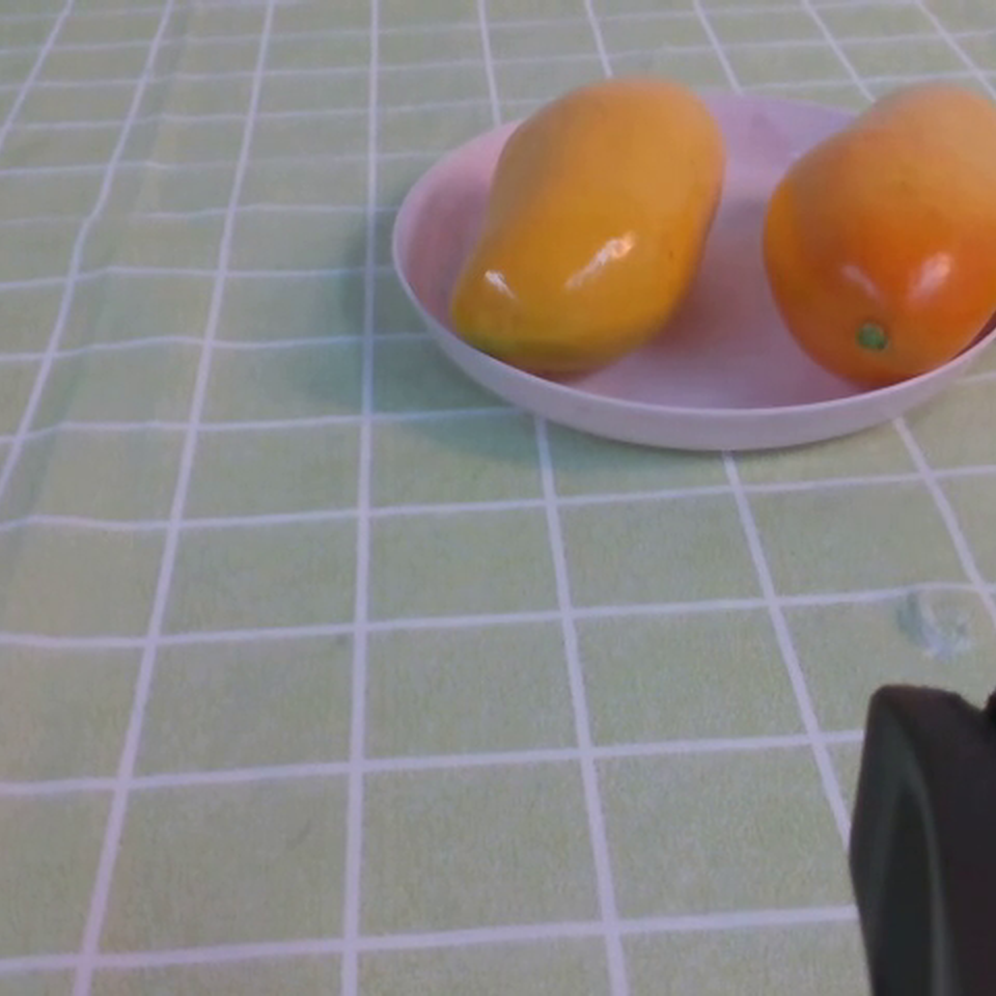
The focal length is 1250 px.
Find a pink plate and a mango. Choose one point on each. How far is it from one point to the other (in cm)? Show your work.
Pink plate: at (723, 382), depth ≈ 35.6 cm
Mango: at (606, 185), depth ≈ 33.6 cm
Gap in the image plane ≈ 6.2 cm
Depth gap = 35.6 - 33.6 = 2.0 cm
Distance = sqrt(gap in the image plane^2 + depth gap^2) = sqrt(6.2^2 + 2.0^2) = 6.5 cm
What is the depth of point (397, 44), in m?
0.55
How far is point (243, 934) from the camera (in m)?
0.24
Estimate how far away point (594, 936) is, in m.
0.23
